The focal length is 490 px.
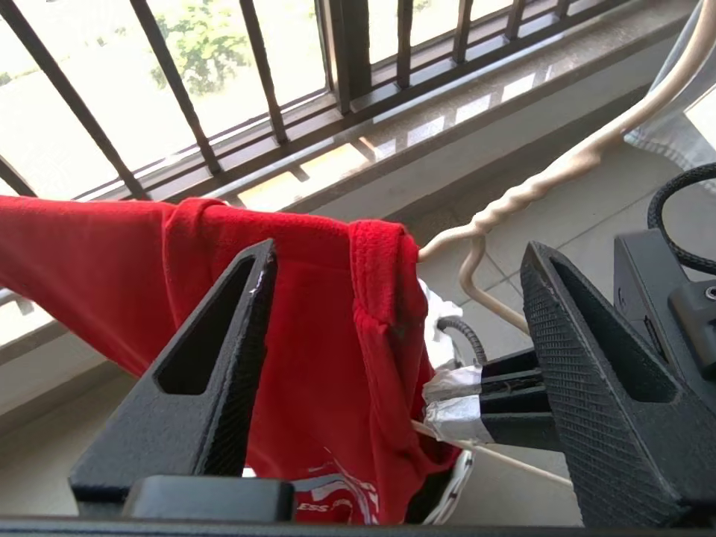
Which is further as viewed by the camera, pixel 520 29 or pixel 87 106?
pixel 520 29

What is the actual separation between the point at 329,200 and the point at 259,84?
0.248 m

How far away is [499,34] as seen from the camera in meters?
1.013

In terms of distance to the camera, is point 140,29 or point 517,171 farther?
point 517,171

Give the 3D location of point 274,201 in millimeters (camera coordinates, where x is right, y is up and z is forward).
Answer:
(-154, 123, 887)

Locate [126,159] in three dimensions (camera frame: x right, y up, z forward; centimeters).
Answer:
(-38.3, 18.0, 79.8)

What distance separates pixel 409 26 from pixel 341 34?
131mm

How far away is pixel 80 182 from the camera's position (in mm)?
785

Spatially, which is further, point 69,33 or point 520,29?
point 520,29

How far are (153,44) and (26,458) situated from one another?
0.845m

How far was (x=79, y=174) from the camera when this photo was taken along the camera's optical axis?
30.45 inches

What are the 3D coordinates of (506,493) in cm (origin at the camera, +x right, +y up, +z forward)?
(27.3, -41.5, 88.2)

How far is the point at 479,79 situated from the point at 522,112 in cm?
13.3

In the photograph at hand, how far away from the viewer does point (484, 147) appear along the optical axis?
3.645 ft

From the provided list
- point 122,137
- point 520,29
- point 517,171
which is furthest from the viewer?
point 517,171

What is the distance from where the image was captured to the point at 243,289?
0.358 feet

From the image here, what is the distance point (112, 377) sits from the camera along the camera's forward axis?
1.019m

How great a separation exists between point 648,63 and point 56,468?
1.615m

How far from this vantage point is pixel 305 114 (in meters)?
0.920

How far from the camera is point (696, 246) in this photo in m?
1.114

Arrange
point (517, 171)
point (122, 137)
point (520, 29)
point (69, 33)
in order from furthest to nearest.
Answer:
point (517, 171)
point (520, 29)
point (122, 137)
point (69, 33)

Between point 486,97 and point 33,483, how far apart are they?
3.898ft

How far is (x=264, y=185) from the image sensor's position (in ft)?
2.976
